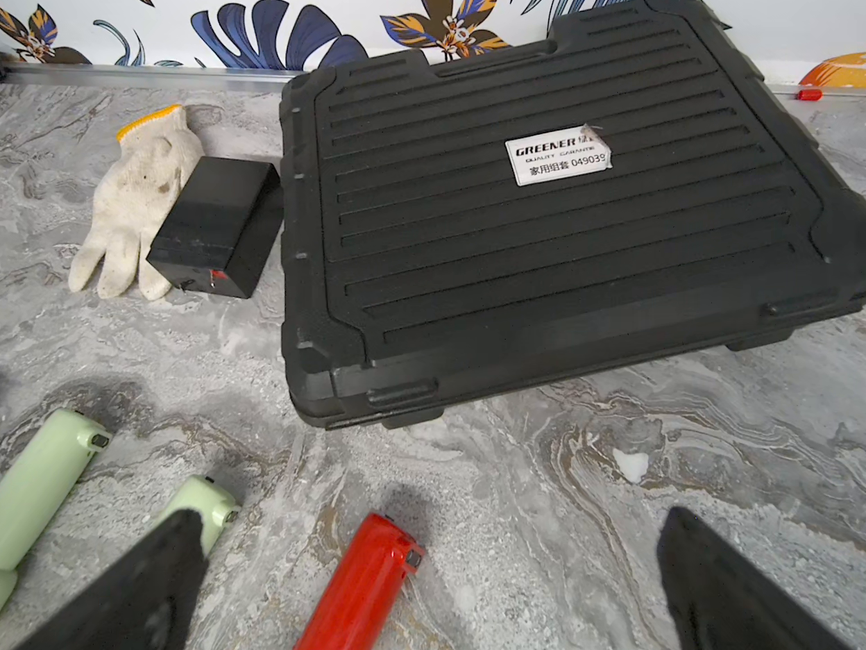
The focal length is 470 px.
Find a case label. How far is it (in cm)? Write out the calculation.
Position in the image: (558, 159)
Endpoints: (511, 164), (607, 145)
Size in the image = √((607 − 511)² + (164 − 145)²) = 98 px
Real size ≈ 6.7 cm
Distance = focal length × real size ÷ size in the image = 470 × 6.7 ÷ 98 = 32.1 cm
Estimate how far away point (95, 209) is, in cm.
43.6
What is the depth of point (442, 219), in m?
0.31
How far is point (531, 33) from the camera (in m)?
0.47
